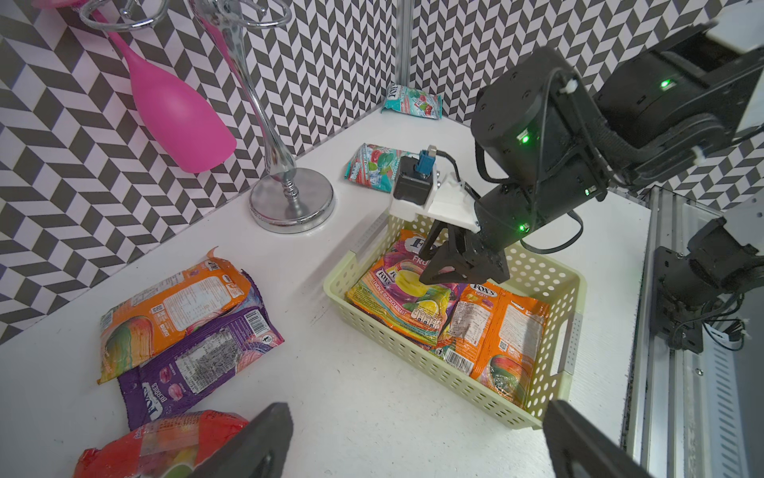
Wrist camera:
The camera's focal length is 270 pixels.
(1) Straight-line distance, gripper fingertips to the pale green basket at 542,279?
Solution: 35.8 centimetres
(2) I'd like the distance from the camera to the orange bag at 181,302.
Solution: 33.6 centimetres
(3) The purple bag at 163,387, left or right of the fingertips, and how much?
Solution: Left by 27.6 centimetres
